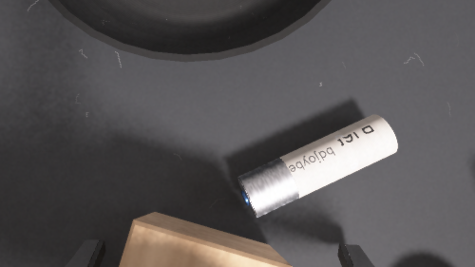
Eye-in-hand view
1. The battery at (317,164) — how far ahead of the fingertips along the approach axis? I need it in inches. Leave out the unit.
0.3
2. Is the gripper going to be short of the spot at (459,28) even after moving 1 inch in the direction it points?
Yes
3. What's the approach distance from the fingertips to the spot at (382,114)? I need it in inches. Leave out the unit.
1.5
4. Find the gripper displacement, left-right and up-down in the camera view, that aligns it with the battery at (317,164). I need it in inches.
right by 1.5, up by 1.4
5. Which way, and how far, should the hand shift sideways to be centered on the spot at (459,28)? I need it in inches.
right by 4.4
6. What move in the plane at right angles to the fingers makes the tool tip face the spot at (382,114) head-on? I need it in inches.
right by 2.9, up by 1.8
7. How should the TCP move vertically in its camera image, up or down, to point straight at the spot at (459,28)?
up
